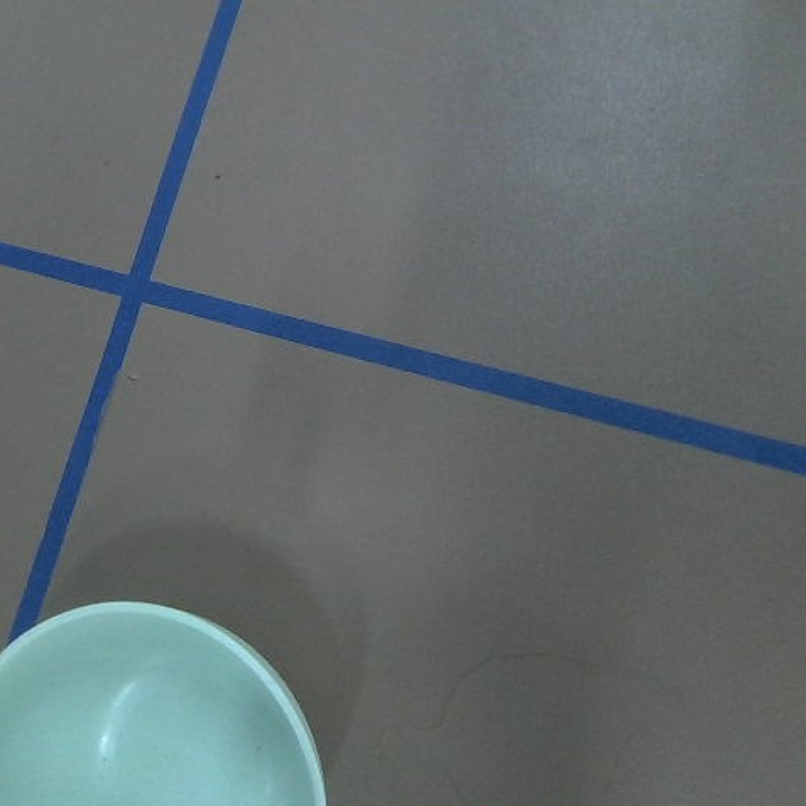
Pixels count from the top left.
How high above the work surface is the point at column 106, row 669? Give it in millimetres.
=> 22 millimeters
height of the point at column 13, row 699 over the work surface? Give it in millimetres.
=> 46 millimeters
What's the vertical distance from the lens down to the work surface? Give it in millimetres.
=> 307 millimeters
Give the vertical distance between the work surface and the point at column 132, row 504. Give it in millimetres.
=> 0 millimeters
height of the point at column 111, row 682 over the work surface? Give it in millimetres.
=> 15 millimeters
